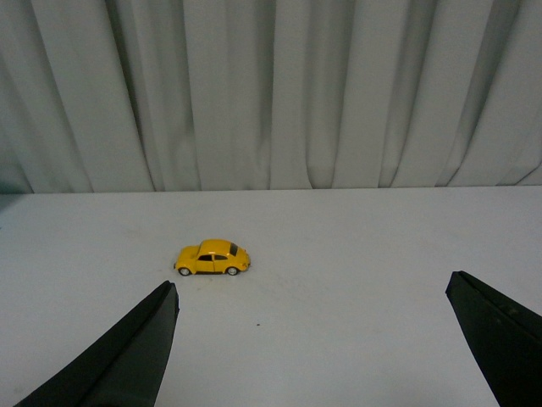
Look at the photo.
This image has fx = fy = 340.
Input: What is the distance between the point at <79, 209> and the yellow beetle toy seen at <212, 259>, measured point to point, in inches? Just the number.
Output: 15.2
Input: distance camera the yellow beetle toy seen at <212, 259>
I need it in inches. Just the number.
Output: 17.8
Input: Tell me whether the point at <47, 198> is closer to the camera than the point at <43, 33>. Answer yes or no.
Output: no
